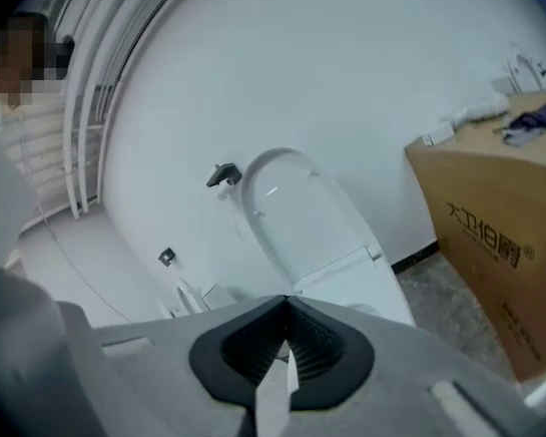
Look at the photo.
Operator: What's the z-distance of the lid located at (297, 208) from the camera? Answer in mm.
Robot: About 552 mm
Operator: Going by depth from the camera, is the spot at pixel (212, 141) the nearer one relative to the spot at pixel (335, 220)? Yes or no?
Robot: No
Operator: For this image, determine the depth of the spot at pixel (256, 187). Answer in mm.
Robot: About 593 mm
